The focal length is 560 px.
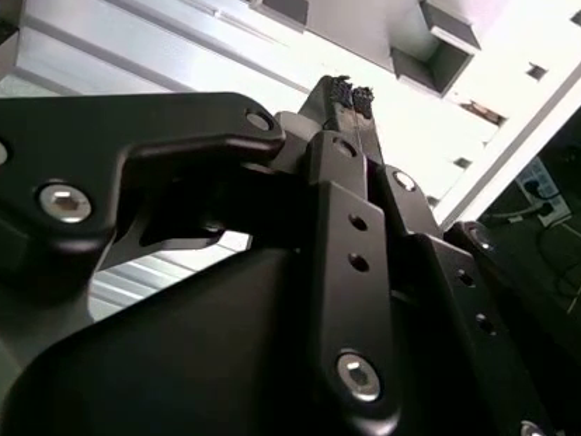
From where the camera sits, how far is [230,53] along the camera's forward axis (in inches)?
14.26

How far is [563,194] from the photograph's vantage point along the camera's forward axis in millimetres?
1399

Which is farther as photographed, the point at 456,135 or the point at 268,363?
the point at 456,135

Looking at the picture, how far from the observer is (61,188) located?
0.076 m

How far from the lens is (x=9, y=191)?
0.071 metres

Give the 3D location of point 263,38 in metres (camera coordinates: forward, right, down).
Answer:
(0.354, -0.017, -0.114)

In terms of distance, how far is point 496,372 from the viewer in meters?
0.083

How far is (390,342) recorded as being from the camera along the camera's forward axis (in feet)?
0.258

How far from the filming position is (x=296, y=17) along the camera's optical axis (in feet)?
1.018

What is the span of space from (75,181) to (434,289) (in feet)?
0.204

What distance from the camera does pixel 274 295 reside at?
86 millimetres

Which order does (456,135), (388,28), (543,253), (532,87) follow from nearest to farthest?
(388,28) < (532,87) < (456,135) < (543,253)

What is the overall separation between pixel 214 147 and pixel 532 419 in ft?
0.229

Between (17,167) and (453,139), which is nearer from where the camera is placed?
(17,167)

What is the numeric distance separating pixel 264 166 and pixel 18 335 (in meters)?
0.061

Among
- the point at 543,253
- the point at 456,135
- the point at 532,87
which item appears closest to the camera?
the point at 532,87

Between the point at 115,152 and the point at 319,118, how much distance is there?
7.7 cm

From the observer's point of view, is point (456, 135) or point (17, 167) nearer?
point (17, 167)

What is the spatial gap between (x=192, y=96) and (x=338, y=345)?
6.4 cm

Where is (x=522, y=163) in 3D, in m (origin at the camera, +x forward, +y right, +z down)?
(0.401, 0.168, -0.040)

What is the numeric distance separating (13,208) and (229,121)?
5.2cm

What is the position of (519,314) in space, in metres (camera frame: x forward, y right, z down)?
(0.113, 0.047, 0.020)

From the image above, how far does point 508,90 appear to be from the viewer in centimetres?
36.8
